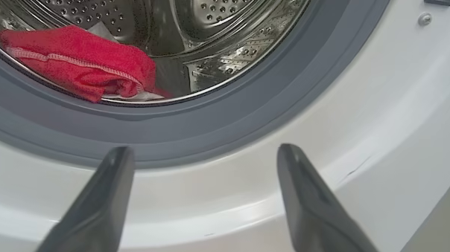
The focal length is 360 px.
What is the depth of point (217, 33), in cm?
56.5
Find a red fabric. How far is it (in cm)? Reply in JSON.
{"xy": [100, 67], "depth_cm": 31.0}
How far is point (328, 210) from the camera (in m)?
0.08
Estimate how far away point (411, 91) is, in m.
0.27
